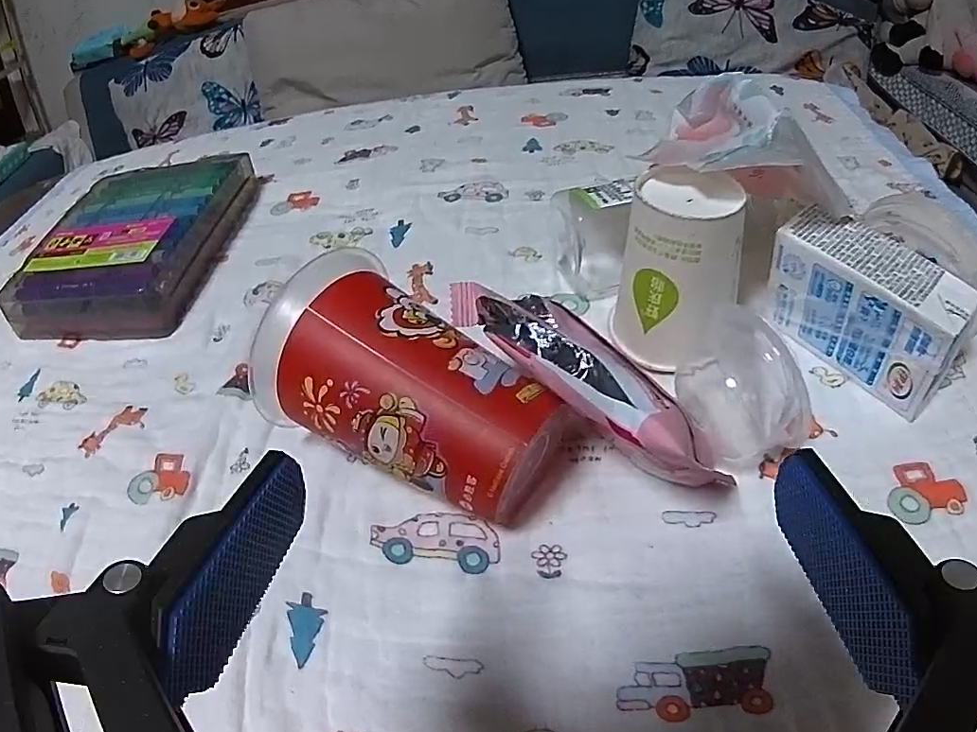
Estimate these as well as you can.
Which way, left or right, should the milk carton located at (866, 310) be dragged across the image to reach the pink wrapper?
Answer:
left
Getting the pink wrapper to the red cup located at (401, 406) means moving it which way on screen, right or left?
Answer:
left
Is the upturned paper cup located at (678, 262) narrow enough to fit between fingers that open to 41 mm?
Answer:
No
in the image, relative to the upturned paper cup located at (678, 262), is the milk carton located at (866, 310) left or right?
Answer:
right
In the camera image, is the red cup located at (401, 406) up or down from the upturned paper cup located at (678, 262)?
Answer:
down
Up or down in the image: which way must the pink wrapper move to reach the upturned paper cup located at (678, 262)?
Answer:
up
